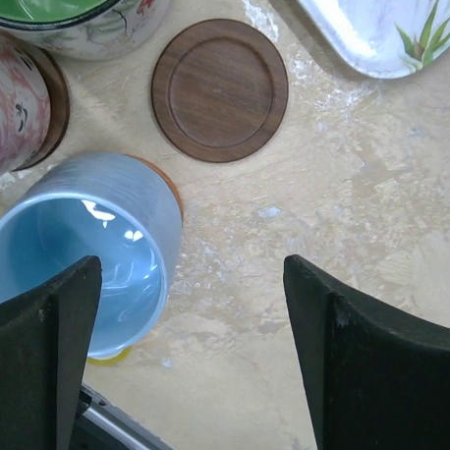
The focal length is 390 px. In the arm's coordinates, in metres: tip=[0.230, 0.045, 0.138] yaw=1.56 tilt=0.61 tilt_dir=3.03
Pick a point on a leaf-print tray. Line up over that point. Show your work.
Leaf-print tray: pixel (388, 27)
Spot straight below the gripper: (181, 190)
Offset right in the picture ≈ 0.136 m
Offset up in the picture ≈ 0.107 m
Picture right, in the arm's axes = (cos(yaw), sin(yaw)) = (cos(1.56), sin(1.56)) = (0.011, 1.000)
Picture up, in the arm's axes = (-sin(yaw), cos(yaw)) = (-1.000, 0.011)
Move = offset right * picture right + offset up * picture up = 0.136 * (0.011, 1.000) + 0.107 * (-1.000, 0.011) = (-0.106, 0.137) m
Goal = tip + move = (0.230, 0.045) + (-0.106, 0.137) = (0.124, 0.182) m
Distance to move = sqrt((-0.106)^2 + 0.137^2) = 0.173 m
Lined up to begin with (within 0.02 m)? 0.173 >= 0.02, so no
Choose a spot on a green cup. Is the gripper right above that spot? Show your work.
Green cup: pixel (100, 20)
Spot straight below the gripper: (181, 190)
Offset right in the picture ≈ -0.032 m
Offset up in the picture ≈ 0.090 m
Picture right, in the arm's axes = (cos(yaw), sin(yaw)) = (cos(1.56), sin(1.56)) = (0.011, 1.000)
Picture up, in the arm's axes = (-sin(yaw), cos(yaw)) = (-1.000, 0.011)
Move = offset right * picture right + offset up * picture up = -0.032 * (0.011, 1.000) + 0.090 * (-1.000, 0.011) = (-0.090, -0.031) m
Goal = tip + move = (0.230, 0.045) + (-0.090, -0.031) = (0.140, 0.014) m
Distance to move = sqrt((-0.090)^2 + (-0.031)^2) = 0.095 m
Lined up (within 0.02 m)? 0.095 >= 0.02, so no
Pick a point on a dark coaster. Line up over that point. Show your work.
Dark coaster: pixel (220, 84)
Spot straight below the gripper: (181, 190)
Offset right in the picture ≈ 0.027 m
Offset up in the picture ≈ 0.071 m
Picture right, in the arm's axes = (cos(yaw), sin(yaw)) = (cos(1.56), sin(1.56)) = (0.011, 1.000)
Picture up, in the arm's axes = (-sin(yaw), cos(yaw)) = (-1.000, 0.011)
Move = offset right * picture right + offset up * picture up = 0.027 * (0.011, 1.000) + 0.071 * (-1.000, 0.011) = (-0.071, 0.028) m
Goal = tip + move = (0.230, 0.045) + (-0.071, 0.028) = (0.159, 0.073) m
Distance to move = sqrt((-0.071)^2 + 0.028^2) = 0.076 m
Lined up to begin with (within 0.02 m)? 0.076 >= 0.02, so no
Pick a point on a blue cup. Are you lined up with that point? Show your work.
Blue cup: pixel (41, 238)
Spot straight below the gripper: (181, 190)
Offset right in the picture ≈ -0.093 m
Offset up in the picture ≈ -0.025 m
Picture right, in the arm's axes = (cos(yaw), sin(yaw)) = (cos(1.56), sin(1.56)) = (0.011, 1.000)
Picture up, in the arm's axes = (-sin(yaw), cos(yaw)) = (-1.000, 0.011)
Move = offset right * picture right + offset up * picture up = -0.093 * (0.011, 1.000) + (-0.025) * (-1.000, 0.011) = (0.024, -0.093) m
Goal = tip + move = (0.230, 0.045) + (0.024, -0.093) = (0.254, -0.048) m
Distance to move = sqrt(0.024^2 + (-0.093)^2) = 0.096 m
Lined up (within 0.02 m)? 0.096 >= 0.02, so no
